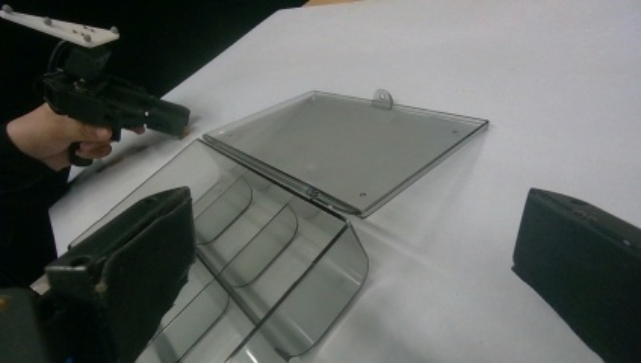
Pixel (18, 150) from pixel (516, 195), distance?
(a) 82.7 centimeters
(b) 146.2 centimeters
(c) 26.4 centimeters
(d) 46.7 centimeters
d
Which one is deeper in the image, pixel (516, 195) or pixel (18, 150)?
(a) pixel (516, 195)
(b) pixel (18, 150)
b
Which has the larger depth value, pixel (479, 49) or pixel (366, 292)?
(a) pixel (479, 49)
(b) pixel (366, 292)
a
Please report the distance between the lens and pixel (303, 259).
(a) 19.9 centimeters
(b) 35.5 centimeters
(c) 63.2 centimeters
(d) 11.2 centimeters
a
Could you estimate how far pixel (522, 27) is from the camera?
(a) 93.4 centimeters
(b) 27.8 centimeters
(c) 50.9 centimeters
b
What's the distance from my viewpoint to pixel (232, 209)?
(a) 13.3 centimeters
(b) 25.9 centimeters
b
